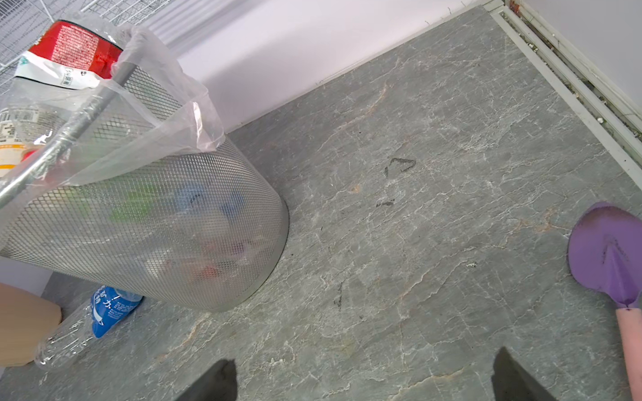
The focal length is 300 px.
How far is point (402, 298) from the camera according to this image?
1.125 feet

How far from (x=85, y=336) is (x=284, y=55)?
1.994 ft

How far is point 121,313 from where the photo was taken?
0.561m

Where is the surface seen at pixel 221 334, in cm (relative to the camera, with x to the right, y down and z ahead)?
(-13.7, 18.0, 45.6)

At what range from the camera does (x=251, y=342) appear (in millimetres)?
421

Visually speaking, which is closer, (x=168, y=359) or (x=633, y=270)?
(x=633, y=270)

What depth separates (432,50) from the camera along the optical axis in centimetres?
54.8

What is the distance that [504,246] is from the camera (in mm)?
311

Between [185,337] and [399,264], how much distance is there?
0.346m

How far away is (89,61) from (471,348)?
0.464 m

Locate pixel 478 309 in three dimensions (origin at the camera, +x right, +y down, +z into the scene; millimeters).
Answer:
(165, 107, 294)

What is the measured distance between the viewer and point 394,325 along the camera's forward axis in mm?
332

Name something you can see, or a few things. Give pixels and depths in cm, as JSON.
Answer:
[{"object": "purple trowel", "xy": [614, 252], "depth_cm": 23.6}]

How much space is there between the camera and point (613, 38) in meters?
0.352

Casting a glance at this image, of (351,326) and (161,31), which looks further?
(161,31)

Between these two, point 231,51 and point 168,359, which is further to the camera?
point 231,51

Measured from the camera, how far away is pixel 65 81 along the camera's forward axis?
1.080 feet

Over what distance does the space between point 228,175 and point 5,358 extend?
58.3cm
